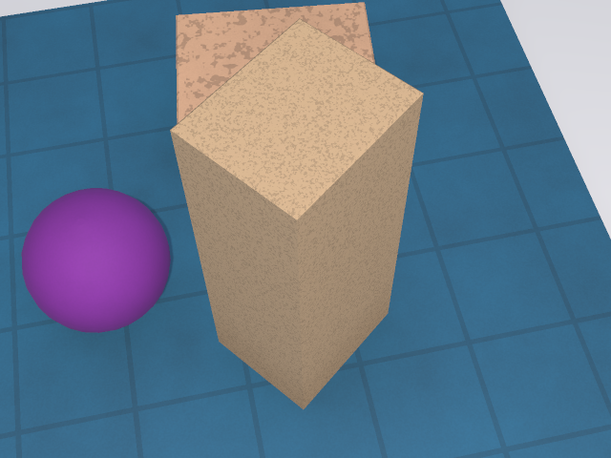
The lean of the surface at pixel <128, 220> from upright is 53 deg.
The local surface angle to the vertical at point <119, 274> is 40 deg.
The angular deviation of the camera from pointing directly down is 32 deg.
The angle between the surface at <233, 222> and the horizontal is 90 deg.
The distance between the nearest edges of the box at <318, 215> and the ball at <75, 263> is 23 mm.
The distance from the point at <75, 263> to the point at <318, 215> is 121 mm.
